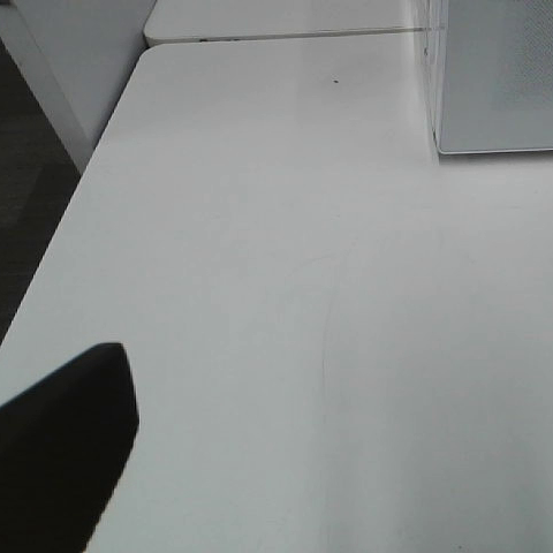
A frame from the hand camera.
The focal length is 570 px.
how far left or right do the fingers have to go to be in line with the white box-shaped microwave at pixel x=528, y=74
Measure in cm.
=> Approximately 14.3 cm right.
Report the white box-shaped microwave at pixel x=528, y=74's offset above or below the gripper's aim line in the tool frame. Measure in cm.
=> Shift 4.2 cm up to line up.
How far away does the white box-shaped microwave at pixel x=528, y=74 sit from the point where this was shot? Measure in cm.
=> It's roughly 45.8 cm from the lens.
